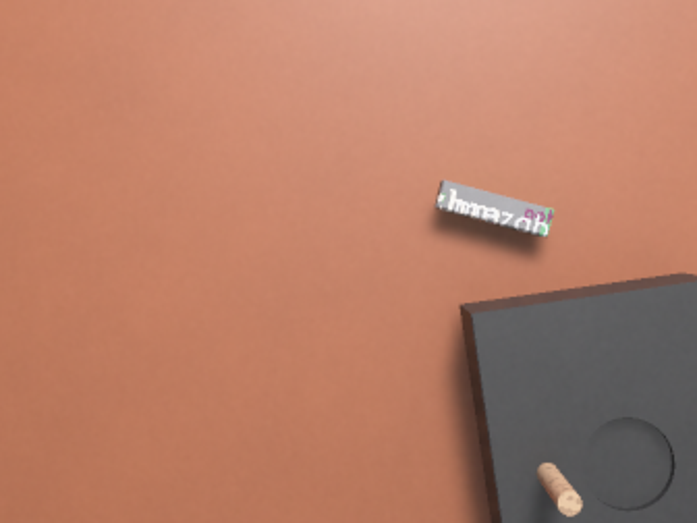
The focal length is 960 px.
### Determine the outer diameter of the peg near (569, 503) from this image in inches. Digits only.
0.4

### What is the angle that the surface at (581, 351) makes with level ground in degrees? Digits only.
0

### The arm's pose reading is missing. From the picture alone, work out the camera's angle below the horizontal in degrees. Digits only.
88

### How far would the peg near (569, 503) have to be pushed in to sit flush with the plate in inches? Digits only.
1.7

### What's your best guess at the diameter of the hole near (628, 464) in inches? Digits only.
1.5

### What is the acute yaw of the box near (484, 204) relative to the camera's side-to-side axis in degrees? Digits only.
15

